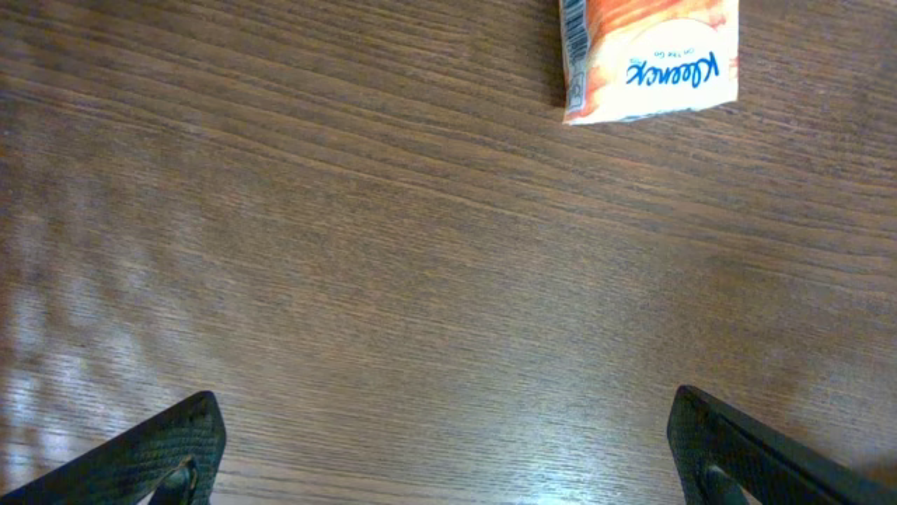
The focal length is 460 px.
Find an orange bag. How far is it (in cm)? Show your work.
Location: (649, 48)
Edges: (565, 62), (737, 62)
Span in the image = 737 - 565 = 172 px
Actual span ≈ 5.3 cm
Depth = focal length × actual span / span in the image = 460 × 5.3 / 172 = 14.2 cm
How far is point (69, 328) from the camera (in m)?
0.194
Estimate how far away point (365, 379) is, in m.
0.202
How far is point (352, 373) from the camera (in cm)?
20.1
